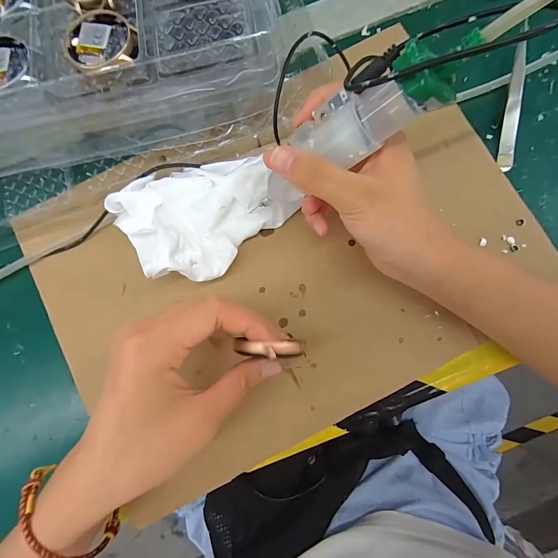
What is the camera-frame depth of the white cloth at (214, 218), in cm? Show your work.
Opposite edges: (137, 252), (271, 172)
Real span parallel to the image plane ≈ 11.3 cm
Span in pixels = sqrt((271 - 137)^2 + (252 - 172)^2) = 156 px
Focal length ≈ 330 px
Distance = focal length * real span / span in pixels = 330 * 11.3 / 156 = 23.9 cm
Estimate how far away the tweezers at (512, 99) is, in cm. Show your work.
Opposite edges: (521, 42), (503, 171)
Real span parallel to the image plane ≈ 10.3 cm
Span in pixels = sqrt((521 - 503)^2 + (171 - 42)^2) = 130 px
Distance = focal length * real span / span in pixels = 330 * 10.3 / 130 = 26.1 cm
